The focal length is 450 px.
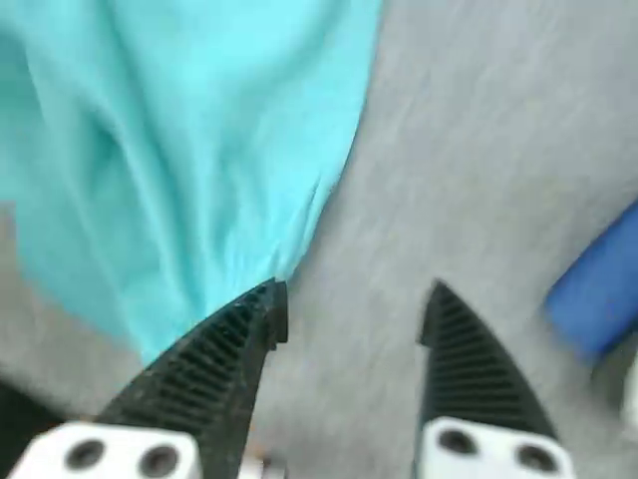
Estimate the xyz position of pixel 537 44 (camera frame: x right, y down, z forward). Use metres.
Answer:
(0.091, -0.077, 0.184)

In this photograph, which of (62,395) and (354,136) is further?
(62,395)

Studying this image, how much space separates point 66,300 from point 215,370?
18.2 cm

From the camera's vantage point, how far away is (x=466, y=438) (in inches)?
3.01

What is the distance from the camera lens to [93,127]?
0.202 metres

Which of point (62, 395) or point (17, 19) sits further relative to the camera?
point (62, 395)

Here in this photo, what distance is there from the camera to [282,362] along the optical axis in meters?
0.254

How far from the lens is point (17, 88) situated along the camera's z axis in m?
0.196

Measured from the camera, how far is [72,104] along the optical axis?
19.8 centimetres

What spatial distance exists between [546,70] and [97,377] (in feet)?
0.907

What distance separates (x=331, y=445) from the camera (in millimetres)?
279

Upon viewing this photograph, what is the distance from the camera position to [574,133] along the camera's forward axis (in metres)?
0.199

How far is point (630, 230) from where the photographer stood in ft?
0.658

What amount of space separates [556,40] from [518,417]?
162 millimetres

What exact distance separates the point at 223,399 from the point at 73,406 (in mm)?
232

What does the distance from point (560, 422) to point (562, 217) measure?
0.437 feet

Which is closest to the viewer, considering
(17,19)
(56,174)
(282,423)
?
(17,19)

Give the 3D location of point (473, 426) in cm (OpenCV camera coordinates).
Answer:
(2.7, 3.3, 7.8)

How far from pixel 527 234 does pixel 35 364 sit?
0.899ft

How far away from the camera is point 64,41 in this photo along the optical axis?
186 millimetres

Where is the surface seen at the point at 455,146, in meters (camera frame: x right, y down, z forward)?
(0.063, -0.039, 0.202)

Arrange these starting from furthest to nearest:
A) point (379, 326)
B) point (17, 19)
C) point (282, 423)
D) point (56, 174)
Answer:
point (282, 423) > point (379, 326) > point (56, 174) > point (17, 19)

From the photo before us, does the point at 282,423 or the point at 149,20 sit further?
the point at 282,423
